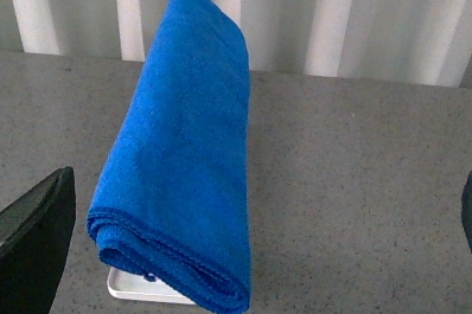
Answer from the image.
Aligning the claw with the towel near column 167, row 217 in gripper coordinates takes 40mm to the left and 135mm down.
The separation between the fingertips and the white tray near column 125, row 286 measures 335mm.
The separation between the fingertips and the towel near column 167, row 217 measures 189mm.
